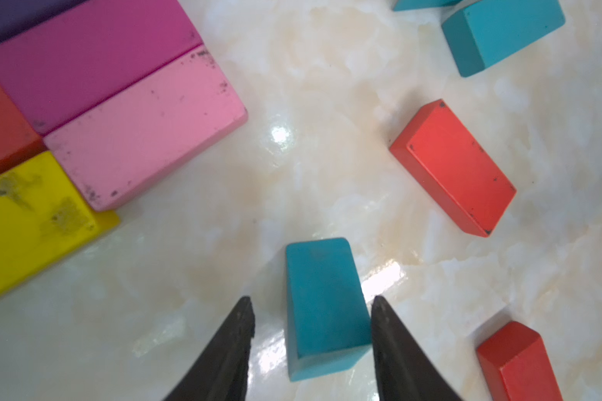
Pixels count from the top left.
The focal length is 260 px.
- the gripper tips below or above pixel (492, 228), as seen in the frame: Below
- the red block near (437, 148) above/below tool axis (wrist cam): 0.04 m up
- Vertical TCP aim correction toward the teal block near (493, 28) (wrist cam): Up
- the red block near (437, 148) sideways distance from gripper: 0.06 m right
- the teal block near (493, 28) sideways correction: 0.09 m right
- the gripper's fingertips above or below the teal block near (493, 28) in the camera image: Below
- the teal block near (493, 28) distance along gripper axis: 0.08 m
